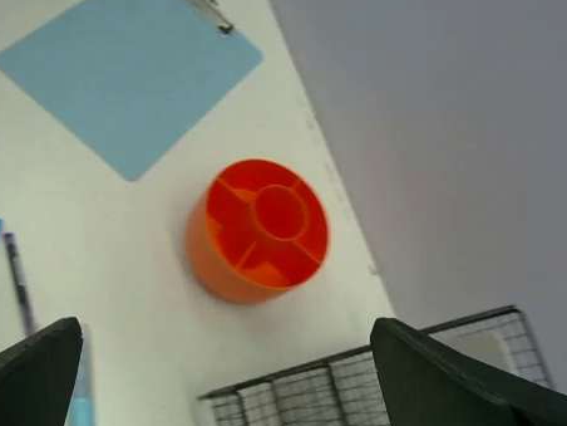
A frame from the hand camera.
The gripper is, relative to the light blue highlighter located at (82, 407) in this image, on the right.
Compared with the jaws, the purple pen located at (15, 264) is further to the left in the image.
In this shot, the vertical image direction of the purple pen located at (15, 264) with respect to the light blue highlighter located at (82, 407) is up.
